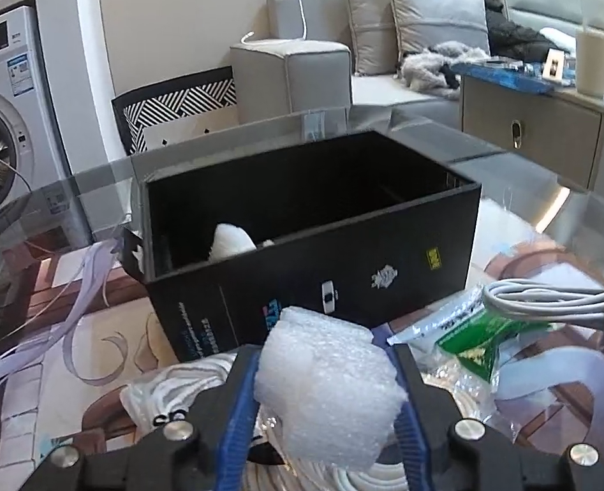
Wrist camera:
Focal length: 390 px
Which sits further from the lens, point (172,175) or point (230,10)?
Point (230,10)
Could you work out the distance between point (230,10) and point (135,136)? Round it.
67 cm
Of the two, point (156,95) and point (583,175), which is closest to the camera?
Point (583,175)
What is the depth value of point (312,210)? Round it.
30 cm
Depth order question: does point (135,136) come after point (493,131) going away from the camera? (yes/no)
Yes
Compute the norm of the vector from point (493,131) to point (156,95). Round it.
132 cm
